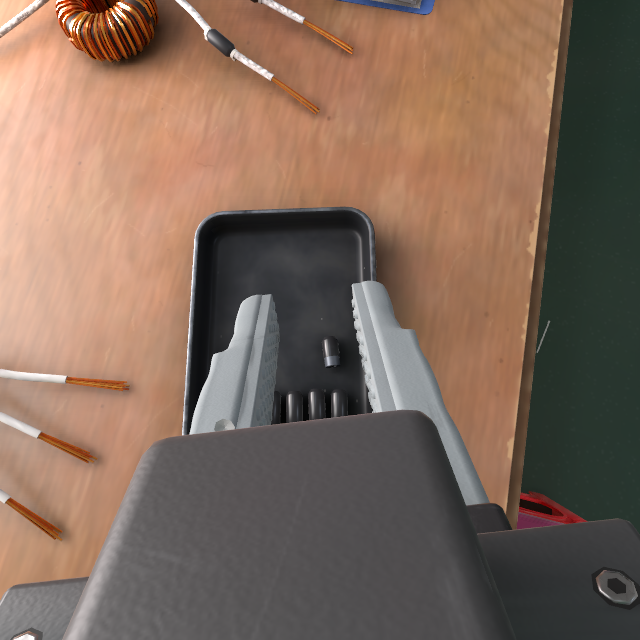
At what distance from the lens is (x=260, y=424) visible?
111 millimetres

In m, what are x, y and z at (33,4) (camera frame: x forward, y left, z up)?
(0.505, 0.303, 0.334)

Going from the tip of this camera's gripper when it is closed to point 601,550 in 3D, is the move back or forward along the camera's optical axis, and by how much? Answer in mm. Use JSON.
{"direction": "back", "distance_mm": 112}

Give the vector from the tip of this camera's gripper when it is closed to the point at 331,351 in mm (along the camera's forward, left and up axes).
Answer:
(229, -11, -30)

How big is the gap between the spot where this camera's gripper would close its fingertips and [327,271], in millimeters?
265

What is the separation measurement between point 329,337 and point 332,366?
0.082 ft

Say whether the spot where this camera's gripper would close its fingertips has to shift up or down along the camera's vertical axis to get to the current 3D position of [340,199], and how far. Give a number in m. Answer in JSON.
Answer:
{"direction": "up", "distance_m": 0.110}

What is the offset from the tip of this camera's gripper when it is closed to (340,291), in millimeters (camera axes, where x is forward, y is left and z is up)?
(256, -20, 22)

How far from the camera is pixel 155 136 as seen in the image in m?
0.481

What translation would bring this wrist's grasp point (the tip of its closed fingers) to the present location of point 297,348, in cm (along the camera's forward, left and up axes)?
(24.5, 1.8, -2.8)

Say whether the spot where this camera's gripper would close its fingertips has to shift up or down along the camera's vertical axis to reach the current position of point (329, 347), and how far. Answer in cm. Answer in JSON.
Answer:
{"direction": "down", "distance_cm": 2.7}

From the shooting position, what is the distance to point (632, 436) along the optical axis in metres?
1.085

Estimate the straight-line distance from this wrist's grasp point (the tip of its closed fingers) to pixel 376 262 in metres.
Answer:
0.274

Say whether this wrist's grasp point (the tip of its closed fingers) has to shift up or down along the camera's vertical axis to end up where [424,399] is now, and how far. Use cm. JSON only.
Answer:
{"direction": "down", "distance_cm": 2.1}

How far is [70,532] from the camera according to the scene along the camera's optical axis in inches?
15.33

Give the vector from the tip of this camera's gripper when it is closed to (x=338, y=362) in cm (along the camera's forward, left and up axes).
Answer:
(23.0, -1.7, -3.9)

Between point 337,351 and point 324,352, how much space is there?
11mm

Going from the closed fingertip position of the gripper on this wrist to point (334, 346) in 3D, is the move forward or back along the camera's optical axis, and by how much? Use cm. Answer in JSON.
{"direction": "forward", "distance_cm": 23.1}

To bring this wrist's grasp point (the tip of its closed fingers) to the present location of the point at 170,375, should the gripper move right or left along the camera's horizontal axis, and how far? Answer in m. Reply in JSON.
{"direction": "left", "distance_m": 0.129}
